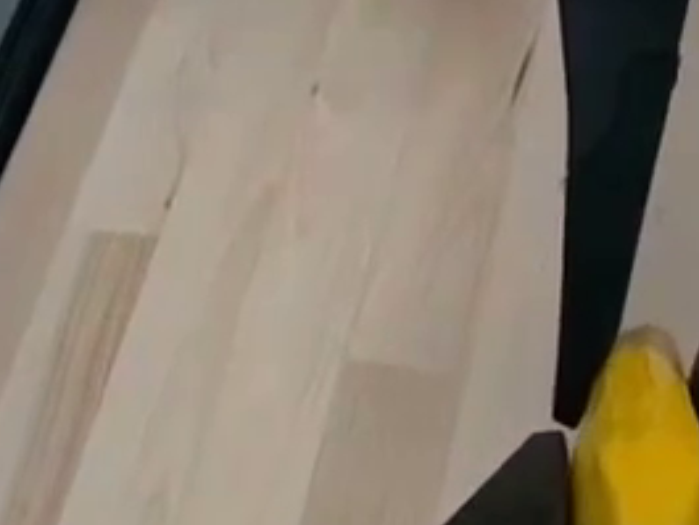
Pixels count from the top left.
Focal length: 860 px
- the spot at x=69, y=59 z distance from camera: 17.7 in.
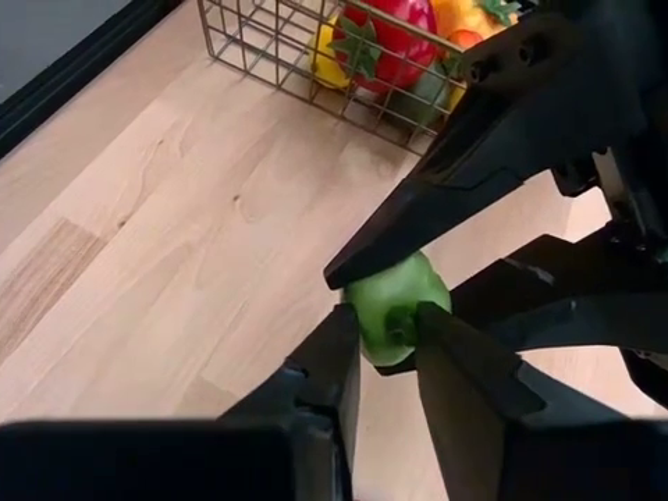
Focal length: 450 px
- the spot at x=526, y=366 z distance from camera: 2.9 in.
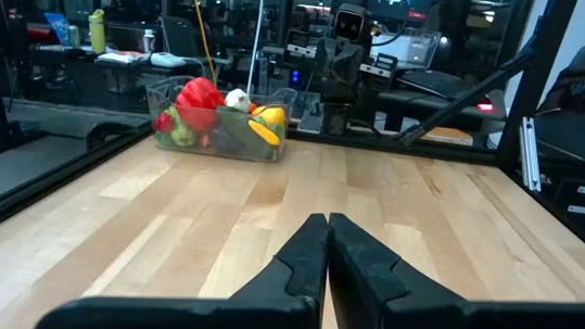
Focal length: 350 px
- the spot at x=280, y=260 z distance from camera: 2.9 in.
